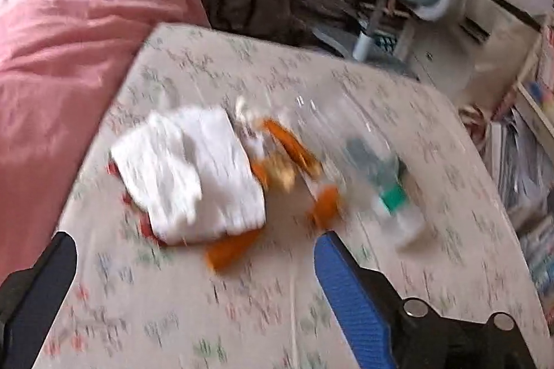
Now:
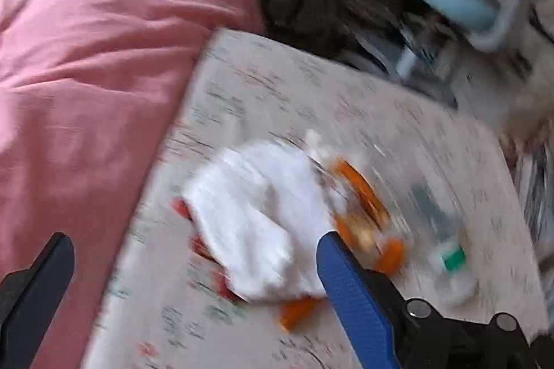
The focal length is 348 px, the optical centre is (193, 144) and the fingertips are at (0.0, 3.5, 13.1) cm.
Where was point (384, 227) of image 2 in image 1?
[317, 176]
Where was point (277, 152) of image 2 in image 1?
[197, 112]
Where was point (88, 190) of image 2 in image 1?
[30, 158]
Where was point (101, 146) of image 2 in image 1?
[42, 123]
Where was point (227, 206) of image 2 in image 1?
[147, 158]
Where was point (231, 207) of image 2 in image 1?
[150, 158]
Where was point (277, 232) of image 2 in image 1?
[189, 174]
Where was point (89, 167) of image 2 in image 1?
[31, 139]
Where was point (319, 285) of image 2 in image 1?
[236, 222]
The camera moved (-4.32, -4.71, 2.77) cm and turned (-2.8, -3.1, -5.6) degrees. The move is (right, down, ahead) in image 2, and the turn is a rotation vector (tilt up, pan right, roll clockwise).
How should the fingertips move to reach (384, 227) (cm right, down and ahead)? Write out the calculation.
In image 1: (317, 176)
Lens distortion: too large to triangulate
Estimated depth: about 26.7 cm
Right of the camera: about 16.8 cm
Down from the camera: about 7.4 cm
Offset = (right, down, depth) - fingertips = (16.8, 7.4, 26.7) - (0.0, 3.5, 13.1) = (16.8, 3.9, 13.6) cm
If I closed now, would that point be between the fingertips? no
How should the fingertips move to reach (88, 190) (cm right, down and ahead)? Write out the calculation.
In image 1: (30, 158)
Lens distortion: noticeable, but triangulation still works here
Corrected for the turn = (30, 158) rotated by (2.8, 3.1, 5.6) degrees = (53, 126)
Shift in y = 126 - 190 = -64 px
Pixels from centre = 126 - 144 = -18 px
Depth = (focal length * move down - pixels from centre * move ahead) / shift = (348 * (-4.71) - (-18) * 2.77) / (-64) = (-1639.08 - (-49.86)) / (-64) = -1589.22 / (-64) = 24.8 cm
Right of the camera: about -7.8 cm
Down from the camera: about 3.4 cm
Offset = (right, down, depth) - fingertips = (-7.8, 3.4, 24.8) - (0.0, 3.5, 13.1) = (-7.8, -0.1, 11.7) cm
If I closed now, would that point be between the fingertips? no
